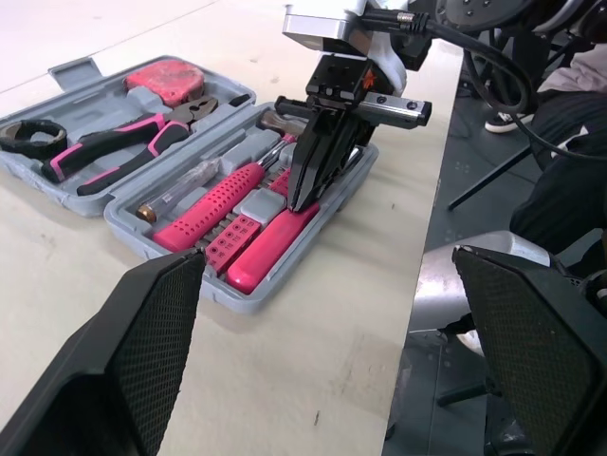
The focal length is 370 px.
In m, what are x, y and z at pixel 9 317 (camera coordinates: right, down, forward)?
(-0.152, 0.045, 0.189)

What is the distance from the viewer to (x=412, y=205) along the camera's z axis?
300 millimetres

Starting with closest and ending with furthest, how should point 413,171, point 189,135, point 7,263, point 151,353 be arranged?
point 151,353, point 7,263, point 189,135, point 413,171

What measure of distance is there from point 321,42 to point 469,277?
0.539 ft

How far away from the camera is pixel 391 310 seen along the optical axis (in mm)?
228

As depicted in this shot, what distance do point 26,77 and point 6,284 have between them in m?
0.253

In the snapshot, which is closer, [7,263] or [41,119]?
[7,263]

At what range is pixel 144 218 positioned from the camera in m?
0.229

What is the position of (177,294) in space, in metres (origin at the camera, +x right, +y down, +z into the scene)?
(-0.028, 0.015, 0.083)

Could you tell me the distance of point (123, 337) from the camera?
0.060 m

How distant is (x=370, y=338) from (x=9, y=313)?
193 millimetres

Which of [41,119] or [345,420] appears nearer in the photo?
[345,420]

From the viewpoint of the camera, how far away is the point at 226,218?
245 millimetres

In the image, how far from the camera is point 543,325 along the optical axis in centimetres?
6.6

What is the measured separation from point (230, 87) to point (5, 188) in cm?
20.2

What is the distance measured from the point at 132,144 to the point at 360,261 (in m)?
0.195

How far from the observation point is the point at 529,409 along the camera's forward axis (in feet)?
0.235

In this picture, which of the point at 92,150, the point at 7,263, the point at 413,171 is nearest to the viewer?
the point at 7,263

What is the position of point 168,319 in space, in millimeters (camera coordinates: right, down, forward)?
(-28, 19, 76)

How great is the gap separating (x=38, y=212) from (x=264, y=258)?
0.500 ft

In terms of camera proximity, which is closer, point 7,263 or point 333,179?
point 7,263

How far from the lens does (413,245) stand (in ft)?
0.884

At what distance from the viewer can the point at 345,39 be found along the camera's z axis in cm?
19.4
